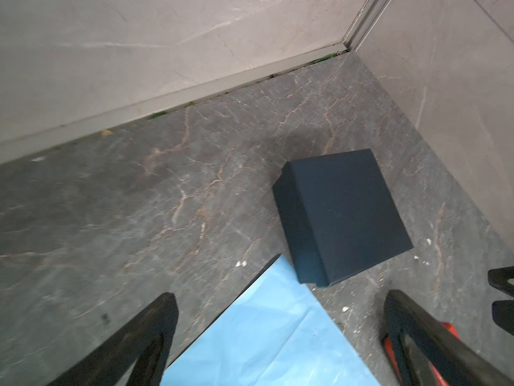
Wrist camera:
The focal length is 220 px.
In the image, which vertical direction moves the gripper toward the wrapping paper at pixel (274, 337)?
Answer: down
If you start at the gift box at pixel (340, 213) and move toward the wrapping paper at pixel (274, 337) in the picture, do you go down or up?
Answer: down
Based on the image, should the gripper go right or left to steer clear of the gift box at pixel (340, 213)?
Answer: left
